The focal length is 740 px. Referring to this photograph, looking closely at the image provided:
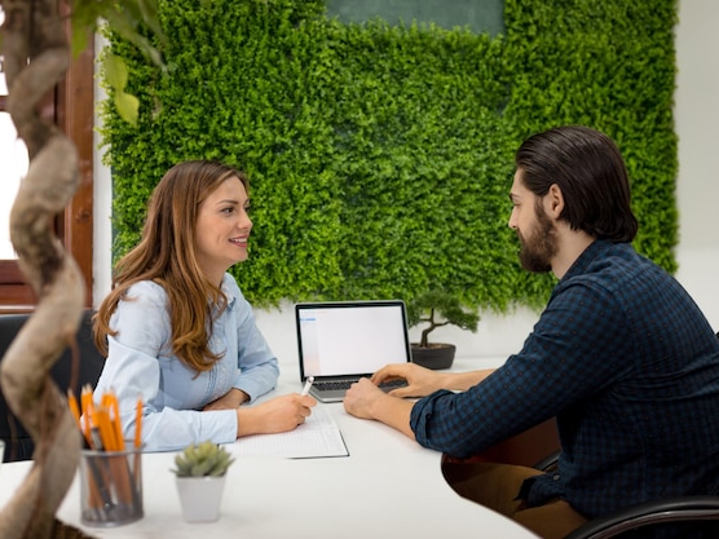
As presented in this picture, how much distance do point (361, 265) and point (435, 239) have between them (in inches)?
12.9

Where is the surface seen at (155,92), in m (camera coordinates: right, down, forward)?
(-0.77, -0.67, 2.81)

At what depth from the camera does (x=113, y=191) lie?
2.87 m

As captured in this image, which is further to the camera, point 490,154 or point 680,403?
point 490,154

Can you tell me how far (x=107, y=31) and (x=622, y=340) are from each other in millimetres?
2118

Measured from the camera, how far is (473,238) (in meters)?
3.12

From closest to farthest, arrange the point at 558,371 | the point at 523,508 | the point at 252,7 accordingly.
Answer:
the point at 558,371
the point at 523,508
the point at 252,7

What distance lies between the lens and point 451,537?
999mm

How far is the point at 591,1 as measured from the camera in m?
3.25

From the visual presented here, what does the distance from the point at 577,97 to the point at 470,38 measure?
0.54 metres

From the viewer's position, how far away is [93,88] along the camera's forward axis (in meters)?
2.84

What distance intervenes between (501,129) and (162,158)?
1403mm

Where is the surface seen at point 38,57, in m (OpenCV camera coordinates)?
(-0.26, -0.17, 0.61)

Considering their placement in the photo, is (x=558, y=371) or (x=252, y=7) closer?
(x=558, y=371)

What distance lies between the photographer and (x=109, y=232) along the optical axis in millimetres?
2885

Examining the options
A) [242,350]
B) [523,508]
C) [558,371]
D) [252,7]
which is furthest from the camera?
[252,7]

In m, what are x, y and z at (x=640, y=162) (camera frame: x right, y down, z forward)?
(1.24, -0.47, 3.29)

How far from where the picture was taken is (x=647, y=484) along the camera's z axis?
1424 mm

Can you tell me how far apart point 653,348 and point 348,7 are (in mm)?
2136

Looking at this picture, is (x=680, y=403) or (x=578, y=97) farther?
(x=578, y=97)

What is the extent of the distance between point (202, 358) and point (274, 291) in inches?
48.3

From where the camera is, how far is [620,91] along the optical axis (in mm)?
3270

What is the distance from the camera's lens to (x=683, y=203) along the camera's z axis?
10.9 ft
